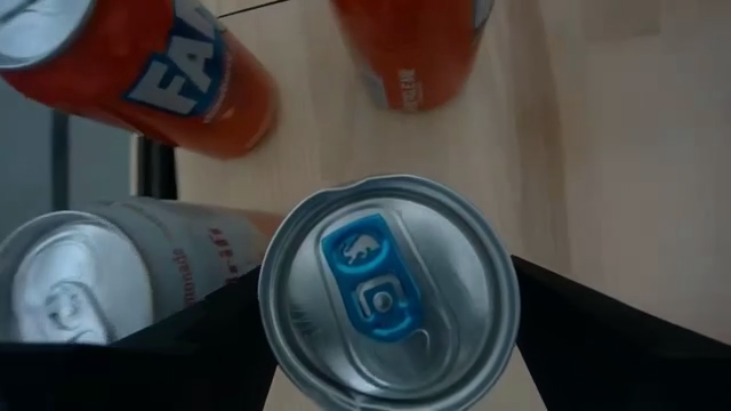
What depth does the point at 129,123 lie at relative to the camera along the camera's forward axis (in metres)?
0.136

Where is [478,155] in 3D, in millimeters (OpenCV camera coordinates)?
(58, -28, 195)

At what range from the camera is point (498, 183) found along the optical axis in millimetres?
193

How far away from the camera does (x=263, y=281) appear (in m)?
0.081

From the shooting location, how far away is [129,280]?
0.310 feet

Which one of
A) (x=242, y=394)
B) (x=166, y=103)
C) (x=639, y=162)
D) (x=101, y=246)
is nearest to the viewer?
(x=242, y=394)

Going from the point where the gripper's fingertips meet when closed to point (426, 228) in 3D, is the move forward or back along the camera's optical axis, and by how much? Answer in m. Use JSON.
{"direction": "back", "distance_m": 0.028}

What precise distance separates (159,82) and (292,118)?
0.300 feet

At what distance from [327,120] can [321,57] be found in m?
0.037

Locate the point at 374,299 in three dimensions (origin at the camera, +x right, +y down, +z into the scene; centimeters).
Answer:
(0.1, 1.9, 7.7)

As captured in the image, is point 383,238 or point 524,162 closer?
point 383,238

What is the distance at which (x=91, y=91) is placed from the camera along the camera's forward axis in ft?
0.372

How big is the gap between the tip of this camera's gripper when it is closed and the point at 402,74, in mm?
84

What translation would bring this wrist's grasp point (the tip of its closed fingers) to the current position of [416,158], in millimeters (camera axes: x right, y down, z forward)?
(16, -47, 91)

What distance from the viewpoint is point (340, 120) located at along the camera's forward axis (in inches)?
8.18

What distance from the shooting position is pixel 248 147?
204 millimetres

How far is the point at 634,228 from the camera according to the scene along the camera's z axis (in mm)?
222

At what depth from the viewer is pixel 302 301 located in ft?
0.259

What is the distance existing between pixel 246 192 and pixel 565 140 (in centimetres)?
19.8

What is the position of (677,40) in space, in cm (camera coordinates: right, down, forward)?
(18.9, -10.3, 22.4)

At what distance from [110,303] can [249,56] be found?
0.444 ft

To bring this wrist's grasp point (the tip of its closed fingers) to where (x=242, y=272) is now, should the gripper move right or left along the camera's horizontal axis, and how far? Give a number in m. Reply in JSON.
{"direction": "left", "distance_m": 0.053}

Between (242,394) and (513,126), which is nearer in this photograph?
(242,394)

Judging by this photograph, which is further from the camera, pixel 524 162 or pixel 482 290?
pixel 524 162

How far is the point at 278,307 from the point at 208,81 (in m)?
0.108

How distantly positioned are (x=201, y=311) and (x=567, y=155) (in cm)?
23.1

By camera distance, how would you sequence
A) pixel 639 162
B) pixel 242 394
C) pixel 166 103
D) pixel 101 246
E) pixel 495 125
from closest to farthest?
pixel 242 394 → pixel 101 246 → pixel 166 103 → pixel 495 125 → pixel 639 162
